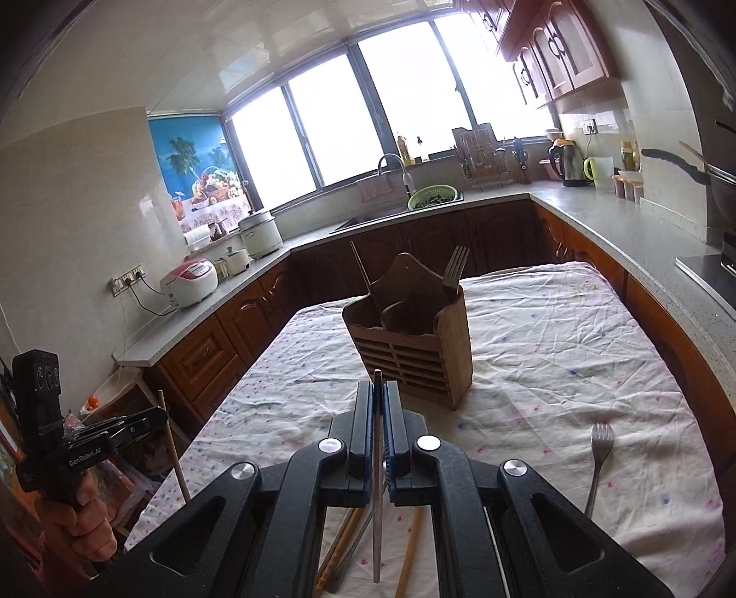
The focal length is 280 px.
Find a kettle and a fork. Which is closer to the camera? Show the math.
Kettle: at (566, 158), depth ≈ 103.3 cm
Fork: at (451, 279), depth ≈ 31.7 cm
Comparison: 31.7 < 103.3
Closer: fork
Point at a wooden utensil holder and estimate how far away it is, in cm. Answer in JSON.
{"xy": [430, 366], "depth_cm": 32.3}
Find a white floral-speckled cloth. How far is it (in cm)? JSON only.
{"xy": [563, 360], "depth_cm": 33.1}
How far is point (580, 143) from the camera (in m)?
1.19
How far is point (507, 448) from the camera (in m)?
0.26
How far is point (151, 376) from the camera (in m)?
0.88
